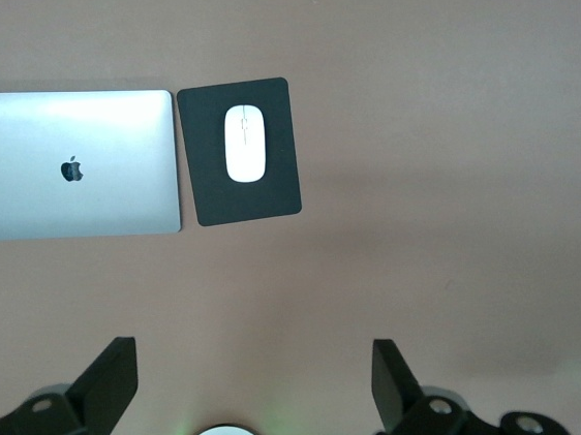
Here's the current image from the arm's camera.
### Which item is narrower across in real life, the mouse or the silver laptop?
mouse

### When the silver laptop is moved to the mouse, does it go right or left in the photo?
right

